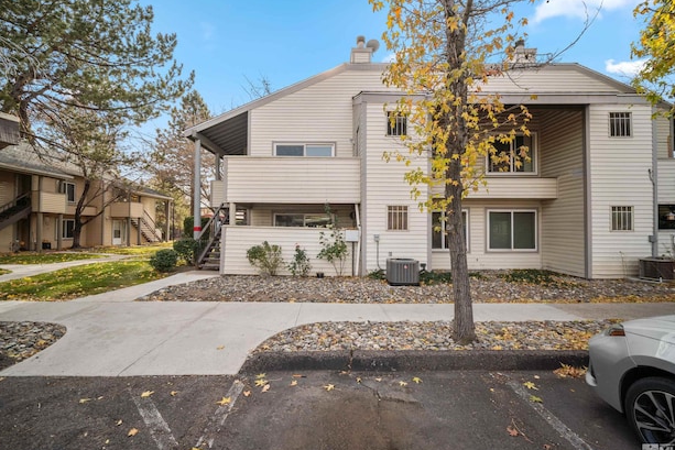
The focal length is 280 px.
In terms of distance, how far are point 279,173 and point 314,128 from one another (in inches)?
109

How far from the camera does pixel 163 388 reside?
126 inches

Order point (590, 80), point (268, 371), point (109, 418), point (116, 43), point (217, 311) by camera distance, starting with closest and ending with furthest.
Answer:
point (109, 418)
point (268, 371)
point (217, 311)
point (116, 43)
point (590, 80)

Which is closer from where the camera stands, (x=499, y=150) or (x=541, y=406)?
(x=541, y=406)

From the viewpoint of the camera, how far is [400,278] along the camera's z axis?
8264 millimetres

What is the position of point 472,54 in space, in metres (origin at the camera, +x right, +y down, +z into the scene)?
(1.95, -2.46, 4.08)

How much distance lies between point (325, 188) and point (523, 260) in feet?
26.9

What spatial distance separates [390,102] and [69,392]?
9.71 m

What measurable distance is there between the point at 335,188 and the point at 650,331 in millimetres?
8083

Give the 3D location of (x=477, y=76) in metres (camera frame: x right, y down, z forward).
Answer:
(2.01, -2.14, 4.09)

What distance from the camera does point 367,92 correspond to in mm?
9447

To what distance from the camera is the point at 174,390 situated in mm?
3180

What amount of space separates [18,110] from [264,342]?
10.0 metres

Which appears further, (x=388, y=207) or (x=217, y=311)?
(x=388, y=207)

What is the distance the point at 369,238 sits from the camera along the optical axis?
31.0 feet

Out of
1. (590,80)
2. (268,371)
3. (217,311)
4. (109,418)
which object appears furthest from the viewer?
(590,80)

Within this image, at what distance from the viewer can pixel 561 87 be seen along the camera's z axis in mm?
11266

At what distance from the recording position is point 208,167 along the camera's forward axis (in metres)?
25.8

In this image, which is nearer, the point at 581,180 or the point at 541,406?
the point at 541,406

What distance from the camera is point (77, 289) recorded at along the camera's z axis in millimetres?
7687

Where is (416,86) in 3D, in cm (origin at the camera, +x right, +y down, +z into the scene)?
(121, -212, 432)

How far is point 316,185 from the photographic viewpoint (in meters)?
9.78

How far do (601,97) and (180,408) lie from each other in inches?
538
